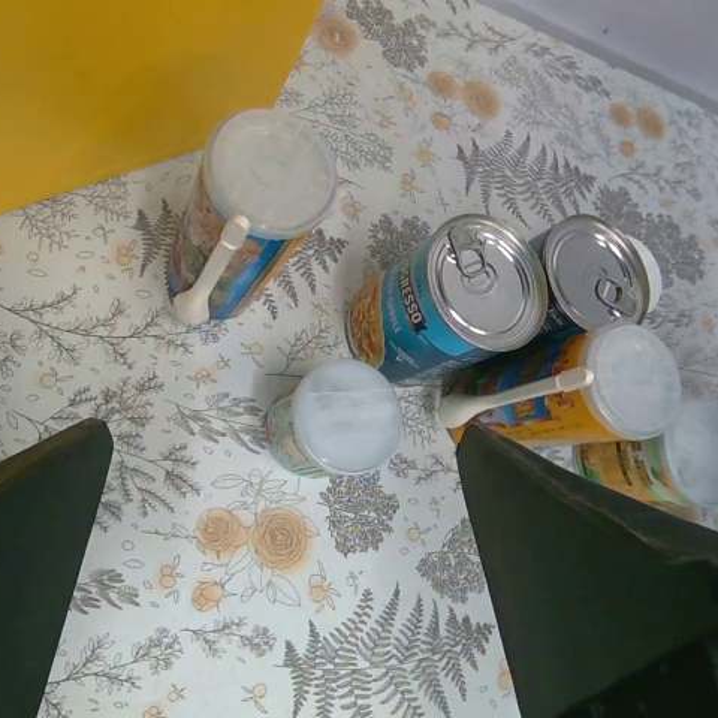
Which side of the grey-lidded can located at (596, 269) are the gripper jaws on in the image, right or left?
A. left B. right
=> A. left
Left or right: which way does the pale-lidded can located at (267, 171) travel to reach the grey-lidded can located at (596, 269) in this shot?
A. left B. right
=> B. right
